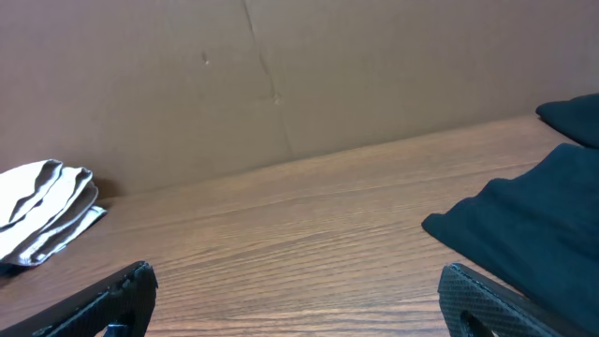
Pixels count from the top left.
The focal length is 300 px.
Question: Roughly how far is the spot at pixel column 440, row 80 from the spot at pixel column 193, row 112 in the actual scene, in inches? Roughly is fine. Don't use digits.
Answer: Nineteen inches.

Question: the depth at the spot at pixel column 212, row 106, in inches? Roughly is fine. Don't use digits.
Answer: Twenty-four inches.

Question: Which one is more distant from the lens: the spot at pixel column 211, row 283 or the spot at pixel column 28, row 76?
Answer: The spot at pixel column 28, row 76.

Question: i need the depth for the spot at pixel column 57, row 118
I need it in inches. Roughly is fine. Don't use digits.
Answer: Twenty-five inches.

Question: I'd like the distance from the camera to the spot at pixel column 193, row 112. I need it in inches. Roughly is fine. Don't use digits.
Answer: Twenty-four inches.

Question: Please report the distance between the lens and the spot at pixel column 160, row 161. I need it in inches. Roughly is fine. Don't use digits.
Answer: Twenty-seven inches.

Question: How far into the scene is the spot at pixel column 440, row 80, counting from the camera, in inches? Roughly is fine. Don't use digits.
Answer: Twenty-two inches.

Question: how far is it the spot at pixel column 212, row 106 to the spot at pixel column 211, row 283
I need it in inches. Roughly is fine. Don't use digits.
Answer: Fourteen inches.

